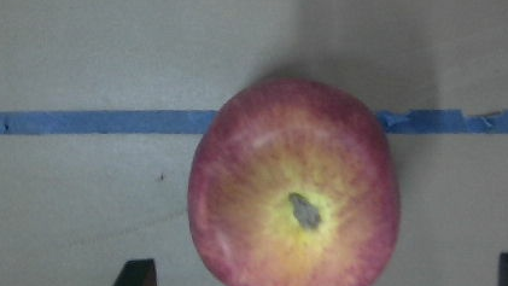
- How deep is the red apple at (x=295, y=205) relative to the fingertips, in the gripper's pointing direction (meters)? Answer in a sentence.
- Along where the gripper points, the separation between its tips and the red apple at (x=295, y=205) is 0.012 meters.
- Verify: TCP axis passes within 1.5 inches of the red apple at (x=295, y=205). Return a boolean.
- True
